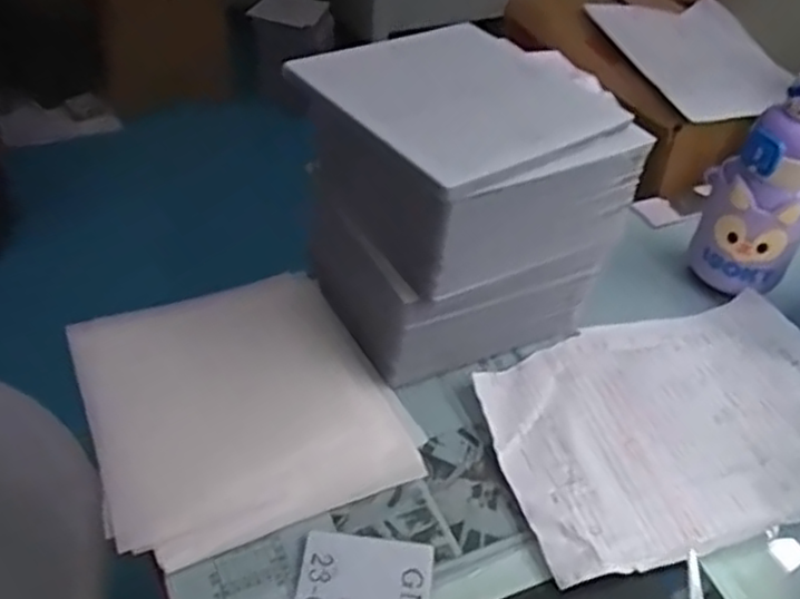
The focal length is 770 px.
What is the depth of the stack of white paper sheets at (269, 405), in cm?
56.0
